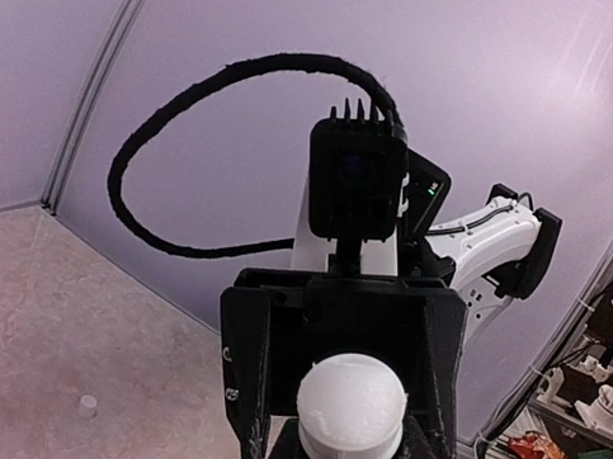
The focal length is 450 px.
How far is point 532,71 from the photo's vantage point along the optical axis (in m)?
0.657

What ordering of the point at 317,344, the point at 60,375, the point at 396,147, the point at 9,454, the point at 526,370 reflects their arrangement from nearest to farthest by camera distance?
the point at 396,147
the point at 317,344
the point at 9,454
the point at 60,375
the point at 526,370

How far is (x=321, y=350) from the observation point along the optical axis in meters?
0.190

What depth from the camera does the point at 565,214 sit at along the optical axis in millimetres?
687

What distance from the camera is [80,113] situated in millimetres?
816

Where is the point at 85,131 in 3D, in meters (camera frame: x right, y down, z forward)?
(-0.461, -0.199, 0.842)

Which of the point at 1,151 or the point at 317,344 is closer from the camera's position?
the point at 317,344

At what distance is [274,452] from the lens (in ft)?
0.260

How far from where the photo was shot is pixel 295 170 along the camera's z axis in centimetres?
76.6

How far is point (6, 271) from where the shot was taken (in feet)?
1.922

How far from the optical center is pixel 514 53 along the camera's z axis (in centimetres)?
65.8

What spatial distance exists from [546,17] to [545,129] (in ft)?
0.664

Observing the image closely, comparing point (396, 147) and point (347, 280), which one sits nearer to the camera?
point (396, 147)

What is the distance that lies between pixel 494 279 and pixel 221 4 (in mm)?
654

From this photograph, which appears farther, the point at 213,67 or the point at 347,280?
the point at 213,67

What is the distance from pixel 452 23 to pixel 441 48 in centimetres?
5.1

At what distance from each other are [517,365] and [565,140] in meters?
0.423

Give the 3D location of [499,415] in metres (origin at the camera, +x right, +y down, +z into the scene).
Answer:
(0.367, 0.365, 0.764)

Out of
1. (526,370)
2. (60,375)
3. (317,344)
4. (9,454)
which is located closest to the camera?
(317,344)

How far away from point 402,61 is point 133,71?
51.0 centimetres

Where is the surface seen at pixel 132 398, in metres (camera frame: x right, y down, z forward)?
(-0.227, 0.218, 0.525)

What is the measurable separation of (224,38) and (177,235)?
0.375 m

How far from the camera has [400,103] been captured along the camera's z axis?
28.06 inches
